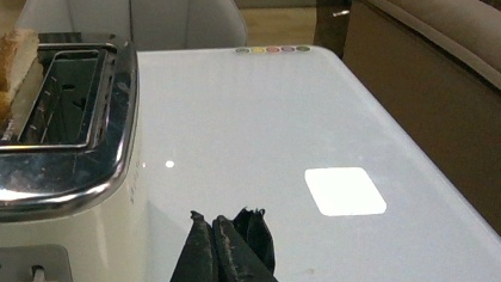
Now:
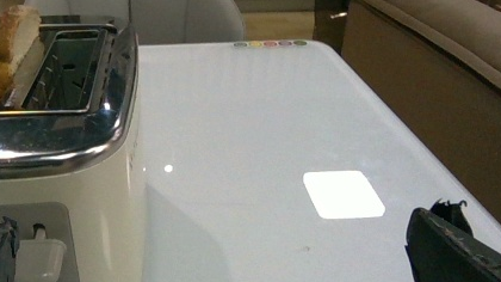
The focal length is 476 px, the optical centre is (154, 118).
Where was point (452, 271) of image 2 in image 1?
on the gripper
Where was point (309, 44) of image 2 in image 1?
[312, 50]
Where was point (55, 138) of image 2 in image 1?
[54, 178]
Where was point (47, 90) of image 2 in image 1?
[45, 115]
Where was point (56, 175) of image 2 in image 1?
[55, 218]
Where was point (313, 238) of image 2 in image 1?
[317, 259]
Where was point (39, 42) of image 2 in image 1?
[38, 63]
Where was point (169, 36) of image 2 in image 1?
[171, 40]
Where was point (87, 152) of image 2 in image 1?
[87, 193]
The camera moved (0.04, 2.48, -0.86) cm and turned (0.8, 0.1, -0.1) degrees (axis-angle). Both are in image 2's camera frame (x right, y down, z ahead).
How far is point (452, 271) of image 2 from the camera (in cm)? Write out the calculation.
Match in image 1: it moves with the camera, so can't triangulate
Estimated depth ~ 8.5 cm
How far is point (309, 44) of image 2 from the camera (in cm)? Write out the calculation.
Match in image 1: (312, 50)
Lens distortion: small
Corrected for the turn = (312, 50) rotated by (-0.8, -0.1, 0.1) degrees = (311, 57)
Shift in y = 57 - 44 = 13 px
Pixels from centre = 57 - 118 = -61 px
Depth = (focal length * move down - pixels from centre * move ahead) / shift = (476 * 2.48 - (-61) * (-0.86)) / 13 = (1180.48 - 52.46) / 13 = 1128.02 / 13 = 86.8 cm
